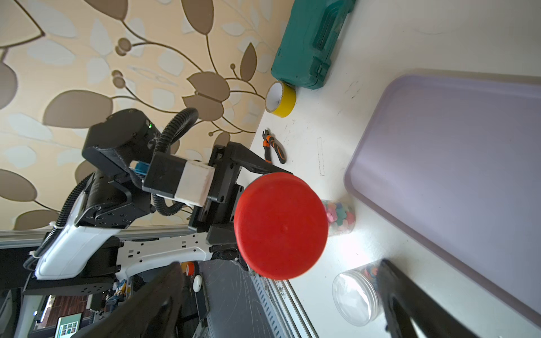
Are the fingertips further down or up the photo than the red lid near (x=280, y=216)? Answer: down
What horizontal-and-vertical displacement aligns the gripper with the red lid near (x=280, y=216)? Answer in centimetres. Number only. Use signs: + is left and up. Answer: (-0.3, +0.7)
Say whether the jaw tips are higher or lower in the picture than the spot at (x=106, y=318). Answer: higher
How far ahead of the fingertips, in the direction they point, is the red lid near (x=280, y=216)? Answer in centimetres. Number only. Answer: 3.2
